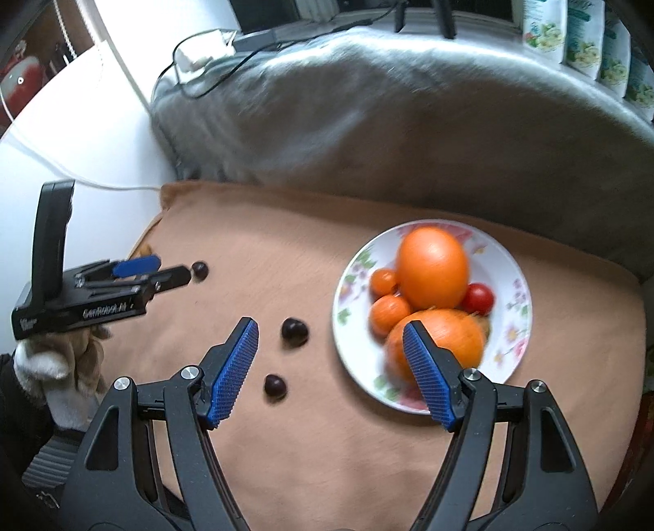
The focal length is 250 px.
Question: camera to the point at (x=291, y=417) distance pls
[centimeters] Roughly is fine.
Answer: 20 cm

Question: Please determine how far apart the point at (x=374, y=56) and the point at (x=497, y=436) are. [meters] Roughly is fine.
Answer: 0.33 m

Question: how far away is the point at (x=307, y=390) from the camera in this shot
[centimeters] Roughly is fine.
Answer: 21 cm

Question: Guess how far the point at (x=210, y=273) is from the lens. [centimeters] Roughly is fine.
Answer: 31 cm

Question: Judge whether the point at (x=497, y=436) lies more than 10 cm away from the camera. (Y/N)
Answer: Y

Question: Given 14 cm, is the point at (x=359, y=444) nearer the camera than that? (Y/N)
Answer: N

